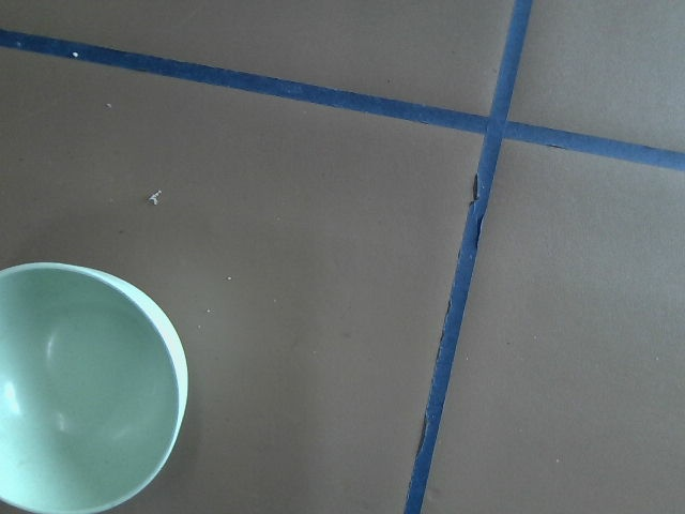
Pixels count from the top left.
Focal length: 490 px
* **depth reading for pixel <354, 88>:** 282mm.
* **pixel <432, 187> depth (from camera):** 286mm.
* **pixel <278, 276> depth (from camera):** 295mm.
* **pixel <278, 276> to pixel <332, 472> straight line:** 126mm.
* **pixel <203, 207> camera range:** 292mm.
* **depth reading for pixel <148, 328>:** 286mm.
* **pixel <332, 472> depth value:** 305mm.
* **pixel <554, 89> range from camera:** 278mm.
